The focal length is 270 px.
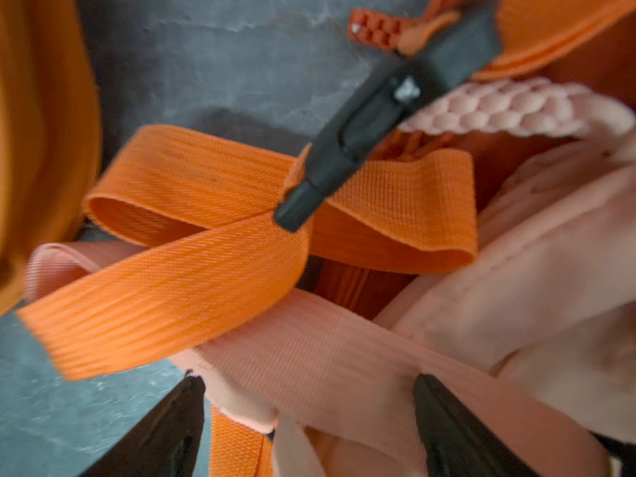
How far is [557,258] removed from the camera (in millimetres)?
89

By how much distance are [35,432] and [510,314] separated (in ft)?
0.879

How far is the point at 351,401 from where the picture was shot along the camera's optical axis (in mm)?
90

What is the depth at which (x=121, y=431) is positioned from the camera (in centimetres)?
15.7

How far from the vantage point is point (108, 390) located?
156 millimetres

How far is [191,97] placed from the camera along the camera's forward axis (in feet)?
0.466

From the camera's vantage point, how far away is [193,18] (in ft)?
0.457

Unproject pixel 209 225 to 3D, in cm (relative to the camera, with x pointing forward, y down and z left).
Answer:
(8.6, -0.4, 3.6)

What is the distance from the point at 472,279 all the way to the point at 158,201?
0.112 meters

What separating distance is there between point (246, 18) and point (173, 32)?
40mm

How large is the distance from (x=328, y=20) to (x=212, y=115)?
7.5cm

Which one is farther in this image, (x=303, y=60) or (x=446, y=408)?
(x=303, y=60)

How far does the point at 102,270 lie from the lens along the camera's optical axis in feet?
0.255

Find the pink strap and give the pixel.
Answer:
(350, 363)

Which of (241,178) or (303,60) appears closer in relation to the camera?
(241,178)

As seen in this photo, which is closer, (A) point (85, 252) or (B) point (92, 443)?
(A) point (85, 252)

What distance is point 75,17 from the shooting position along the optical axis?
0.115 meters

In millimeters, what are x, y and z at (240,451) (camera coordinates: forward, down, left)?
(133, 100, 39)
